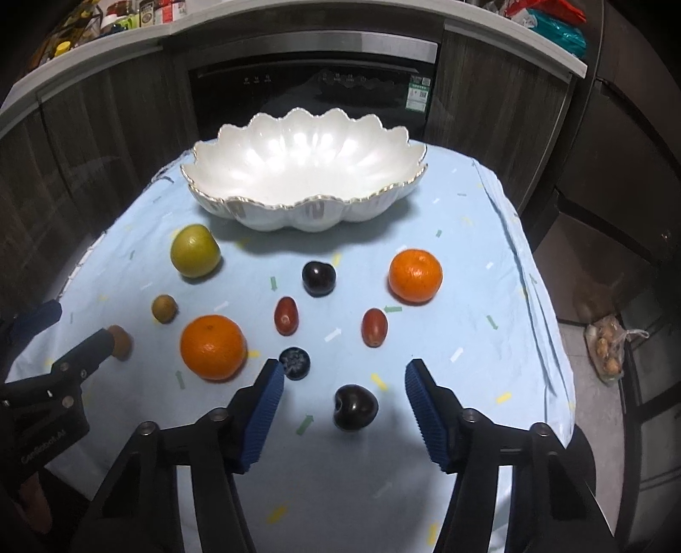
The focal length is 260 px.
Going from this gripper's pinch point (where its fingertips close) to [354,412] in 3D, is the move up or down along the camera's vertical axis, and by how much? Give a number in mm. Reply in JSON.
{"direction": "down", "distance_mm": 31}

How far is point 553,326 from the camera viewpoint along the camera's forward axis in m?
0.194

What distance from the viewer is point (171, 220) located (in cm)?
26.4

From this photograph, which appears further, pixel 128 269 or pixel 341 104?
pixel 341 104

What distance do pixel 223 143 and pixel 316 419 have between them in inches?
13.79

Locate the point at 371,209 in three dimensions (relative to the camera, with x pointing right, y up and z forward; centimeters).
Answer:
(2.2, 7.0, 21.5)

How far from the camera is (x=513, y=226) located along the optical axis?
11.23 inches

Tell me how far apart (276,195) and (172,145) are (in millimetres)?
512

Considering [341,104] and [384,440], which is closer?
[384,440]

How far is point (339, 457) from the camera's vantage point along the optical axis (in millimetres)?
137

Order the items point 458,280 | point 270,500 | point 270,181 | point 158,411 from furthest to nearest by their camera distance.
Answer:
point 270,181 > point 458,280 > point 158,411 > point 270,500

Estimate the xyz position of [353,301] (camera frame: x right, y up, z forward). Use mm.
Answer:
(7, -8, 210)

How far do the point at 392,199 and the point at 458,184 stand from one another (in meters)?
0.197

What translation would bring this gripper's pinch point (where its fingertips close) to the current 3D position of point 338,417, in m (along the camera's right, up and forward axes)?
(-0.005, -0.035, 0.009)

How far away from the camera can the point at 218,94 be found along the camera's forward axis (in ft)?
1.541

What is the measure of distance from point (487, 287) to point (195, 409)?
0.265m

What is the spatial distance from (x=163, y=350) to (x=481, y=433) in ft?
0.700

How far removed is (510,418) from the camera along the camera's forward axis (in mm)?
149

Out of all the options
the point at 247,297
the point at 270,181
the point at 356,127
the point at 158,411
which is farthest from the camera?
the point at 356,127

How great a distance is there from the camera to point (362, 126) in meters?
0.340

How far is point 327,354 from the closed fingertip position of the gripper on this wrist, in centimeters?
5.4

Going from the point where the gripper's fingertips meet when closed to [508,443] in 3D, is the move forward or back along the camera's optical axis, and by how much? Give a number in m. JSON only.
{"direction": "back", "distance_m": 0.069}

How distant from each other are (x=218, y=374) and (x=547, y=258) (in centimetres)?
78.6

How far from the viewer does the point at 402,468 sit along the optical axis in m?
0.133

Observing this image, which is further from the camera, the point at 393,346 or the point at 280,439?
the point at 393,346

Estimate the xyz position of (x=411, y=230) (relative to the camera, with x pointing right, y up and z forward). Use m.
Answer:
(0.071, 0.066, 0.268)

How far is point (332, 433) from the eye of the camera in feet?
0.481
